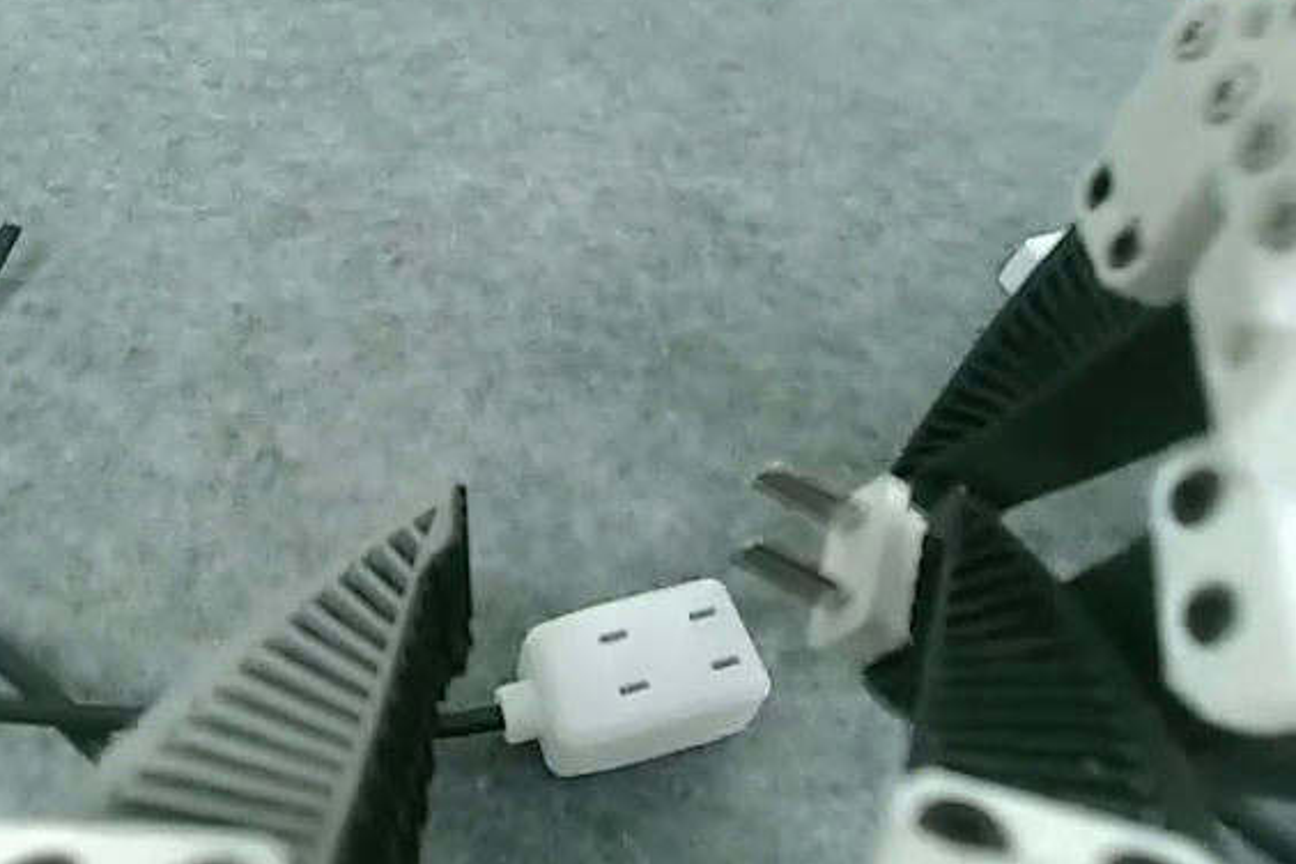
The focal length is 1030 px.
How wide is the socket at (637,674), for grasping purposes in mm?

The breadth of the socket at (637,674) is about 33 mm.

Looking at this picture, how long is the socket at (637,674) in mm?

The real-world length of the socket at (637,674) comes to approximately 56 mm.

